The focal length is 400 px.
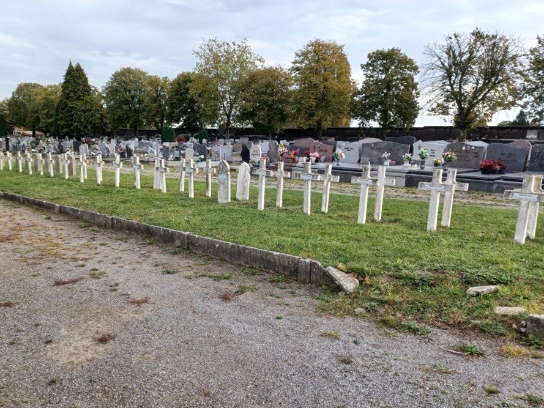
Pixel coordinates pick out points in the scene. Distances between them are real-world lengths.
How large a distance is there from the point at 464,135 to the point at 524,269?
105 feet

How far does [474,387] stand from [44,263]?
17.9ft

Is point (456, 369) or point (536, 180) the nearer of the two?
point (456, 369)

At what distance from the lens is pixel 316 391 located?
2.72m

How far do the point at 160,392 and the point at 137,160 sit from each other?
10945 mm

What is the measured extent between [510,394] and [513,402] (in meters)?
0.09

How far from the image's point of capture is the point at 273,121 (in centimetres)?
4455

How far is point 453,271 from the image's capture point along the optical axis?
189 inches

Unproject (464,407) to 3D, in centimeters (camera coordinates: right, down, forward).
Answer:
(122, 129, 254)

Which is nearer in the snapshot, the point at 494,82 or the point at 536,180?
the point at 536,180

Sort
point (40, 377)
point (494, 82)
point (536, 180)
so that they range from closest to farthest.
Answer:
1. point (40, 377)
2. point (536, 180)
3. point (494, 82)

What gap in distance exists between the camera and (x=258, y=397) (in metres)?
2.64

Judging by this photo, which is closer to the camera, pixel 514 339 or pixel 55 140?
pixel 514 339

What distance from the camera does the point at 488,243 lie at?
614 cm

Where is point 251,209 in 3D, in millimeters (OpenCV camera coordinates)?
(-457, 123, 8889)

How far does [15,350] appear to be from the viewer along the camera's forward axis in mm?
3150

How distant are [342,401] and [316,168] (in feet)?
53.2

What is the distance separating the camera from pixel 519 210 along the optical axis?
6123 mm

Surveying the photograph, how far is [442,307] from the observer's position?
4.05m

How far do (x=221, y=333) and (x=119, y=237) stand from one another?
447 cm

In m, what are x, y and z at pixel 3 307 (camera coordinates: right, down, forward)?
(-2.78, 1.07, 4.03)

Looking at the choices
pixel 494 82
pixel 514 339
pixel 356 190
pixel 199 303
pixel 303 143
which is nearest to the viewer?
pixel 514 339

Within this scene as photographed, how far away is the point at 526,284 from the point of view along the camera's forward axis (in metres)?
4.45
